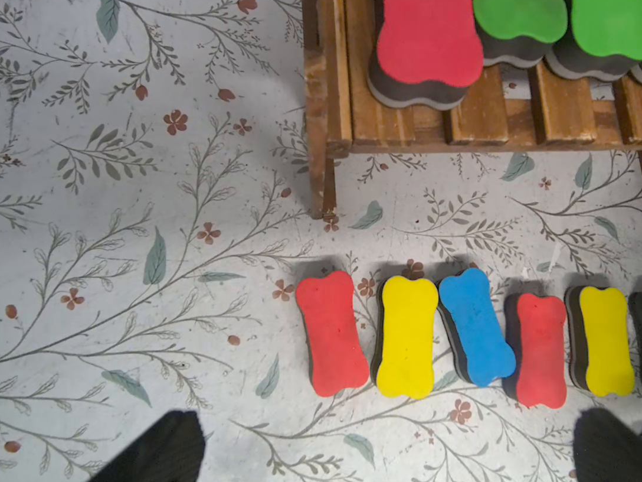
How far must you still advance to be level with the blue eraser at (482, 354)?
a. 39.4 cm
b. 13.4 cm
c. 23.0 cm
b.
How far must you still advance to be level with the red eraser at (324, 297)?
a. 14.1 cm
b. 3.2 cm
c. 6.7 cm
a.
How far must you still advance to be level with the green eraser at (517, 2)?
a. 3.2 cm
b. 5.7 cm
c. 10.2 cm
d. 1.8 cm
c.
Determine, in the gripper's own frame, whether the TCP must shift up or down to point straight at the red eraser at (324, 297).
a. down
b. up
a.
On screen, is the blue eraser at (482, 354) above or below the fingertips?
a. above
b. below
a.
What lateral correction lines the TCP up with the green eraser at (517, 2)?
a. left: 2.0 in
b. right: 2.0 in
b.
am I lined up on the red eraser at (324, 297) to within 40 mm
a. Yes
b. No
b.
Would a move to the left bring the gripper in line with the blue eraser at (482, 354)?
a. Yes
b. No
b.
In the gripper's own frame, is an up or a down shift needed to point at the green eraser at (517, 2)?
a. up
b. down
a.
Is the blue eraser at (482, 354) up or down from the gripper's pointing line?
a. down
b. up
a.
